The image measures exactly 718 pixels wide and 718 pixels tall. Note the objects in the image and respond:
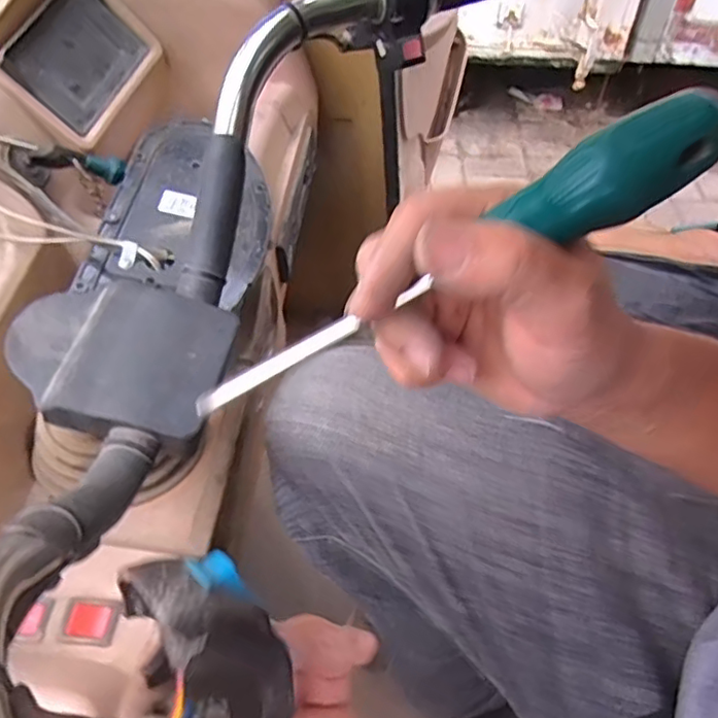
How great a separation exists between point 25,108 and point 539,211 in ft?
1.548

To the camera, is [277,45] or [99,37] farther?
[99,37]

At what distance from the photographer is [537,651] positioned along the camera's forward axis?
0.343 metres

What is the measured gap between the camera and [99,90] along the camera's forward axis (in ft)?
1.823

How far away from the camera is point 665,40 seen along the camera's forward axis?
4.809 feet

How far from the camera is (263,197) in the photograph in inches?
20.65

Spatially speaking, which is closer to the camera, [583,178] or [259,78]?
[583,178]

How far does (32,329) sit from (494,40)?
4.851 feet

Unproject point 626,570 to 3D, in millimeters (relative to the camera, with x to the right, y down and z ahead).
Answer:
(159, 126, 350)

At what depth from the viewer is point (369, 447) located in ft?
1.239

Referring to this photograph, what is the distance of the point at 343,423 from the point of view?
38.2 cm

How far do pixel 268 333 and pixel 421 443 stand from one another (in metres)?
0.204

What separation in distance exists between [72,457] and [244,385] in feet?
0.769

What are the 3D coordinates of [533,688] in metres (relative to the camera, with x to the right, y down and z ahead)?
(0.101, 0.191, 0.344)

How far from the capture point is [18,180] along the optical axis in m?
0.471

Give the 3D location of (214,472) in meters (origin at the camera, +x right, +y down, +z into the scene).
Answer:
(-0.101, 0.081, 0.444)

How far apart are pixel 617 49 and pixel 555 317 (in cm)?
161.6

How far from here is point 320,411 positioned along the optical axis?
38.5cm

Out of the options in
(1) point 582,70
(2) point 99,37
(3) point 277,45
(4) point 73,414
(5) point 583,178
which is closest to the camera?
(5) point 583,178

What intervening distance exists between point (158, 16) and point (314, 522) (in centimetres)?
48.1

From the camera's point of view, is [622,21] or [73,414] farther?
[622,21]

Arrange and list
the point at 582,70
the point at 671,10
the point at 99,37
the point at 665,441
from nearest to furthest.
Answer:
the point at 665,441 → the point at 99,37 → the point at 671,10 → the point at 582,70

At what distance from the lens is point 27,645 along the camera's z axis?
376 millimetres
